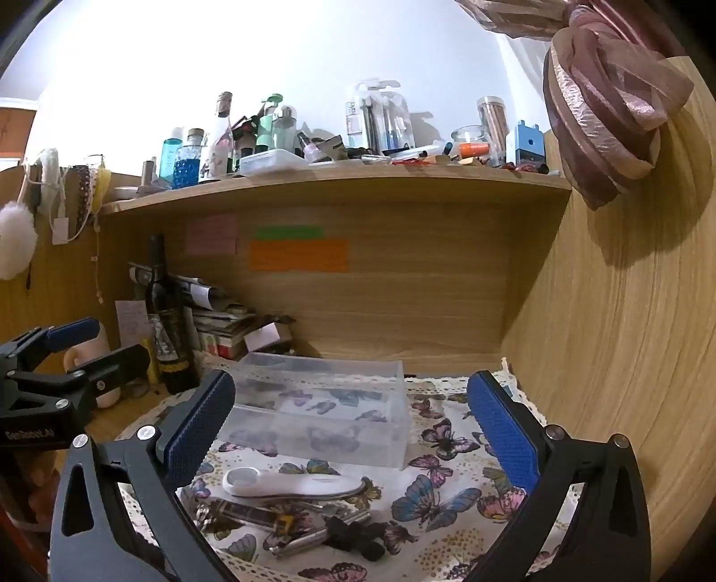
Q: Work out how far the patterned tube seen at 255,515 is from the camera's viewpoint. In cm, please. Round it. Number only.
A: 20
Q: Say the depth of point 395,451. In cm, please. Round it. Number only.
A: 29
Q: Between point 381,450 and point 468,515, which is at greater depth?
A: point 381,450
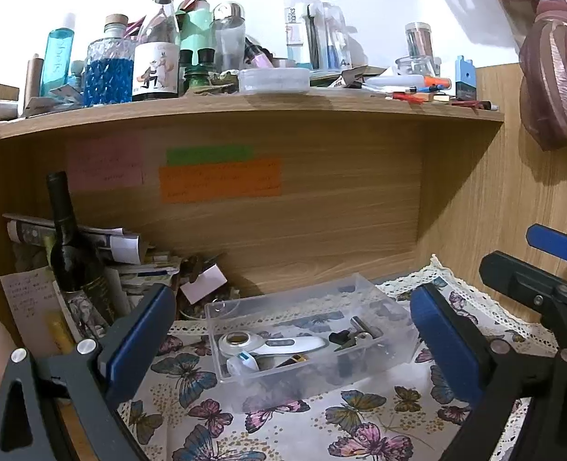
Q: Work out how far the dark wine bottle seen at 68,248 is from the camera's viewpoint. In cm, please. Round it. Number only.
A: 26
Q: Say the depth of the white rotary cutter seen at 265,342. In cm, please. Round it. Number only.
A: 39
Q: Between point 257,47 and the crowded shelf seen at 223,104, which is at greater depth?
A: point 257,47
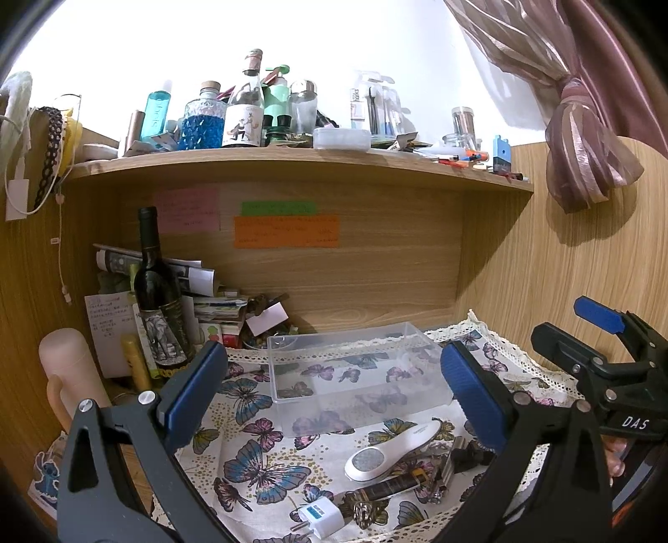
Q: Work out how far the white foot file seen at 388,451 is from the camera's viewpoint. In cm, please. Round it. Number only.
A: 22
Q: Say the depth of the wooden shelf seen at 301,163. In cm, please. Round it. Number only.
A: 29
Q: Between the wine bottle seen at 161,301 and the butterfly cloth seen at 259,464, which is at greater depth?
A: wine bottle
